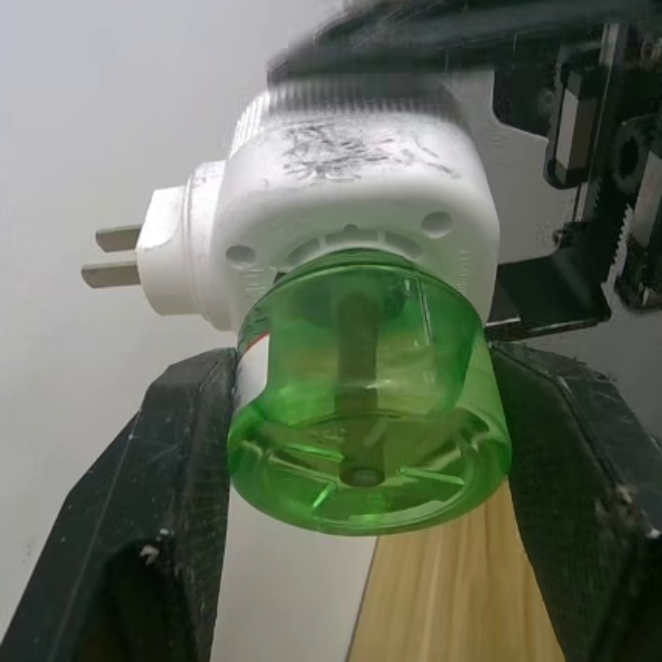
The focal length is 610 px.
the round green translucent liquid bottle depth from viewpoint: 0.08 meters
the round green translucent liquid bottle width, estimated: 0.04 meters
